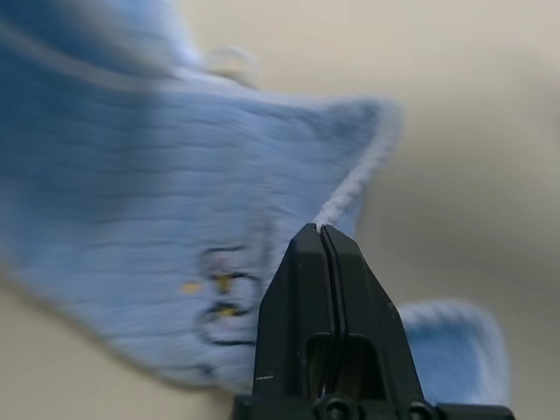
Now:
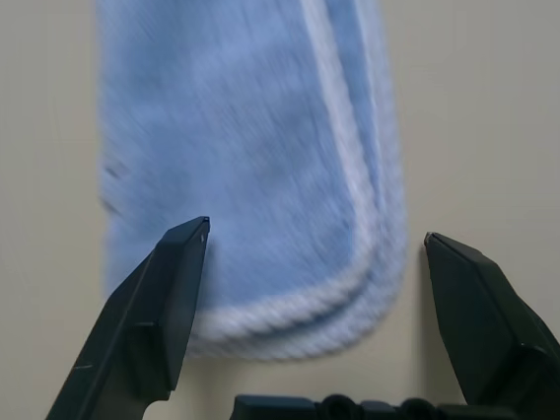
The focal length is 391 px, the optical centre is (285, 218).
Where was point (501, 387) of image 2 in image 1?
on the gripper
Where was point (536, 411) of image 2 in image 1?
on the gripper
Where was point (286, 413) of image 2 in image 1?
on the gripper
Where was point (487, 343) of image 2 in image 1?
on the gripper
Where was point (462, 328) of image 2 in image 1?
on the gripper
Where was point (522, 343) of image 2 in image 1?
on the gripper
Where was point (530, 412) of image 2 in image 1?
on the gripper
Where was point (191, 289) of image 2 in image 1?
on the gripper
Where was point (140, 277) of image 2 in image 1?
on the gripper
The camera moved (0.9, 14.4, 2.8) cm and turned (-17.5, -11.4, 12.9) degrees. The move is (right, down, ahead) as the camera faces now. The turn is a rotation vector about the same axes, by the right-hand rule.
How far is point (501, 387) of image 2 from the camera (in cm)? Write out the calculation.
Match in image 1: it moves with the camera, so can't triangulate
Estimated depth ≈ 8.4 cm
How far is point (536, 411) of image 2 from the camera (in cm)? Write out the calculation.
Match in image 1: it moves with the camera, so can't triangulate
Estimated depth ≈ 7.5 cm
